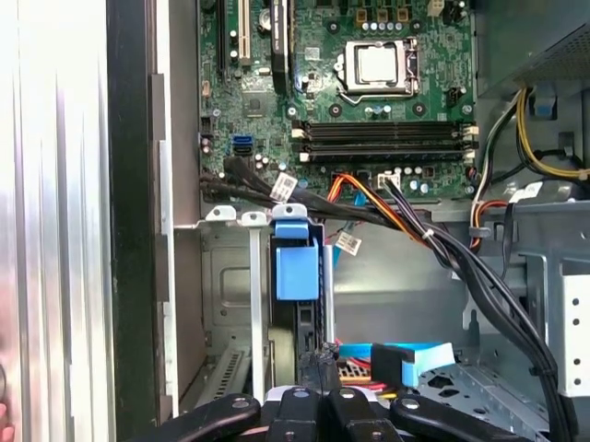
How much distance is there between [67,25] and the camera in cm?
33.8

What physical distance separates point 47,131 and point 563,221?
42.3cm

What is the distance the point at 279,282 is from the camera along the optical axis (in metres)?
0.182

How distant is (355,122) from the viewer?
32.5 cm

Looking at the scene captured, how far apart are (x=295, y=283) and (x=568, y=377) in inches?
5.71

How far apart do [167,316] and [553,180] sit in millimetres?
333

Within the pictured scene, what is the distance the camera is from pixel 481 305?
0.745ft

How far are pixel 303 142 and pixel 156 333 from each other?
0.685 ft

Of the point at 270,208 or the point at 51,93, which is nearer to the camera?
the point at 270,208

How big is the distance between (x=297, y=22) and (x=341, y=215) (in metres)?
0.186

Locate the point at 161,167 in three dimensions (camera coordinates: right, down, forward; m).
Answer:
(-0.063, -0.027, 0.172)

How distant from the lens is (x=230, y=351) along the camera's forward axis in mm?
328

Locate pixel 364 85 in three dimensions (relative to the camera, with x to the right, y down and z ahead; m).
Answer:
(0.061, -0.124, 0.321)

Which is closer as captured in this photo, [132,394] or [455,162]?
[132,394]

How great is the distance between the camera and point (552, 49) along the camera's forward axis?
24.4 cm

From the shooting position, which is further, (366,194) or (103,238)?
(103,238)

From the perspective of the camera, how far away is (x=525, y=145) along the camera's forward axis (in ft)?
0.987

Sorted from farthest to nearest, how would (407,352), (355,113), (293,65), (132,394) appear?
(355,113) > (293,65) > (132,394) > (407,352)

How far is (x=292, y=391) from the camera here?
0.386 ft

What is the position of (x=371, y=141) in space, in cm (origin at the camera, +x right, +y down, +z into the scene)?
(6.7, -7.4, 32.3)

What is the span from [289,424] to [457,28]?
0.362 metres

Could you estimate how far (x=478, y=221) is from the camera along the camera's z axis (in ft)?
1.004

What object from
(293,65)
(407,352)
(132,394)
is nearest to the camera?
(407,352)
